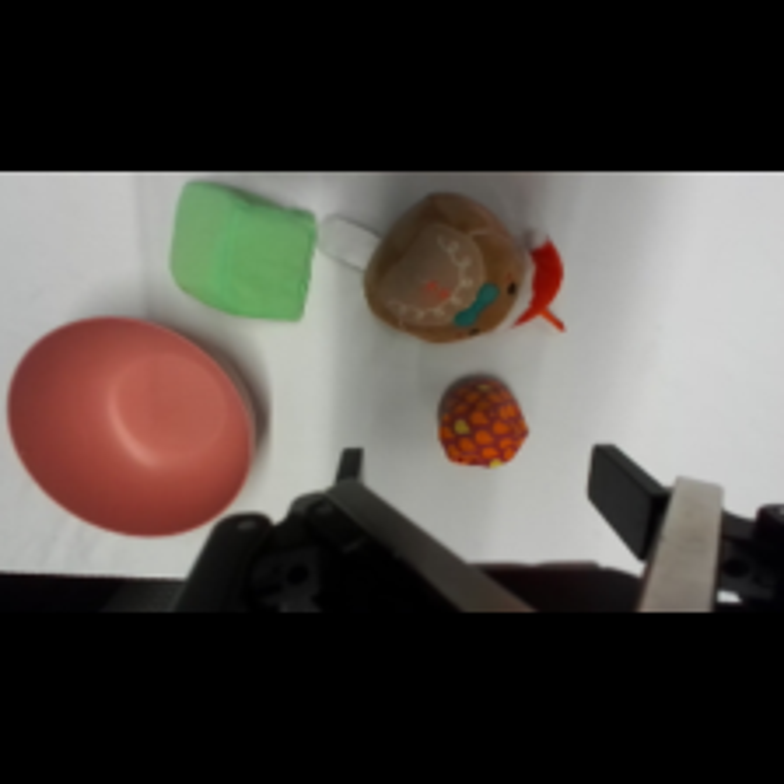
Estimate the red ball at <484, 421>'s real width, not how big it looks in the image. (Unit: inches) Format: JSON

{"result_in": 2.5}

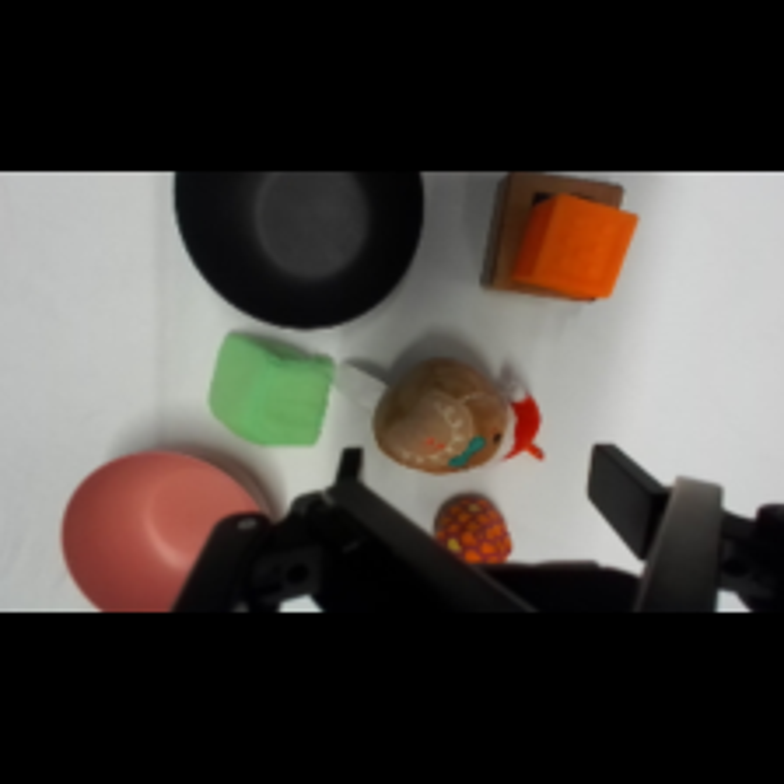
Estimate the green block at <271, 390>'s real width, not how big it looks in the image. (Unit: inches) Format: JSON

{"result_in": 3.9}

